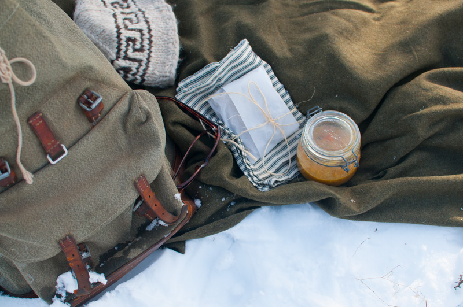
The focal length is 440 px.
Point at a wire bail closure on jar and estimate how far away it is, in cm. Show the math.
Location: (326, 151)
Edge pixels: (309, 108), (349, 171)
Size in the image = √((349 - 309)² + (171 - 108)²) = 75 px
Actual size ≈ 11.1 cm
Depth = focal length × actual size / size in the image = 440 × 11.1 / 75 = 65.1 cm
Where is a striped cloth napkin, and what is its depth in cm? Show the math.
Location: (227, 75)
Edge pixels: (211, 63), (285, 181)
Size in the image = √((285 - 211)² + (181 - 63)²) = 139 px
Actual size ≈ 23.3 cm
Depth = focal length × actual size / size in the image = 440 × 23.3 / 139 = 73.8 cm
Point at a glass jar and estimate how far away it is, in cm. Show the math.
Location: (329, 148)
Edge pixels: (324, 183), (334, 111)
Size in the image = √((334 - 324)² + (183 - 111)²) = 73 px
Actual size ≈ 11.2 cm
Depth = focal length × actual size / size in the image = 440 × 11.2 / 73 = 67.5 cm
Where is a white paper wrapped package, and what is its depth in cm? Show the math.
Location: (254, 112)
Edge pixels: (231, 82), (289, 157)
Size in the image = √((289 - 231)² + (157 - 82)²) = 95 px
Actual size ≈ 15.8 cm
Depth = focal length × actual size / size in the image = 440 × 15.8 / 95 = 73.2 cm
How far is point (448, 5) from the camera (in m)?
0.762
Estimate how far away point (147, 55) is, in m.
0.712
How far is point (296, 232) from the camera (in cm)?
71.8
